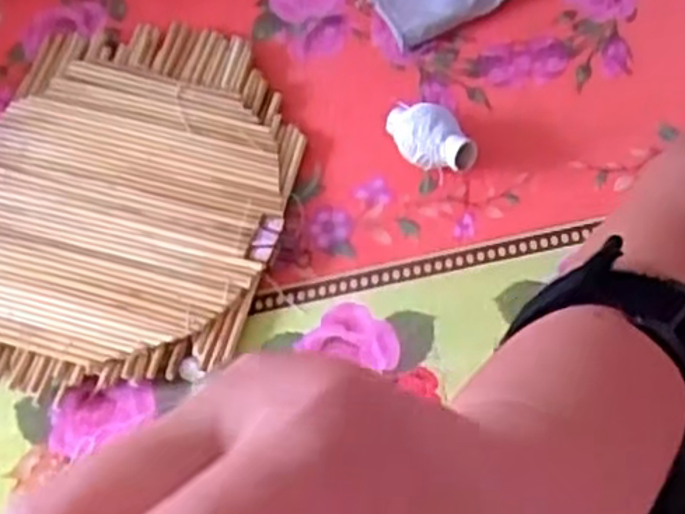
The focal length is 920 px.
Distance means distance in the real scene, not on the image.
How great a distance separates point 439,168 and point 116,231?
31.5 centimetres

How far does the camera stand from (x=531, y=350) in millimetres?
241

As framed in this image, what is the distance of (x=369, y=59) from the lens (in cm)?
98.2

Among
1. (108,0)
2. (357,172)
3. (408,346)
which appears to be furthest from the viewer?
(108,0)

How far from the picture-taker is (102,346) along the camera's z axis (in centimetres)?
85.6

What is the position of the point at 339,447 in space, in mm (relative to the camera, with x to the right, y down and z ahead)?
(0, 30, 142)

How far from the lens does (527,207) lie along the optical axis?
87.9 cm

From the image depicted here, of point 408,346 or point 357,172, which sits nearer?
point 408,346

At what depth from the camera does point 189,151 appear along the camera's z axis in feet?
3.06

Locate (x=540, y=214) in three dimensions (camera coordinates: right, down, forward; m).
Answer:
(0.191, -0.040, 0.875)

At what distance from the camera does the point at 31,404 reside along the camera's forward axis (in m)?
0.85

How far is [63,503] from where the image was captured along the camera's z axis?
0.14 meters

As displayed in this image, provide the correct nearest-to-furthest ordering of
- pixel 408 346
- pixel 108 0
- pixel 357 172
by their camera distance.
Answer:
1. pixel 408 346
2. pixel 357 172
3. pixel 108 0

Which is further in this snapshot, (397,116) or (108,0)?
(108,0)

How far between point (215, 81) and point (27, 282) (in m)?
0.28

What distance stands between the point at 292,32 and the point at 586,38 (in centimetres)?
31.3

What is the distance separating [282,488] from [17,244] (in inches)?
32.84

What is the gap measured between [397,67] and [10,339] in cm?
46.1

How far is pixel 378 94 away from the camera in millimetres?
943

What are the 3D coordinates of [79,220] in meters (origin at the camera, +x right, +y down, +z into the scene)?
(-0.251, -0.034, 0.919)

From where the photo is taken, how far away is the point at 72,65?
98.3cm
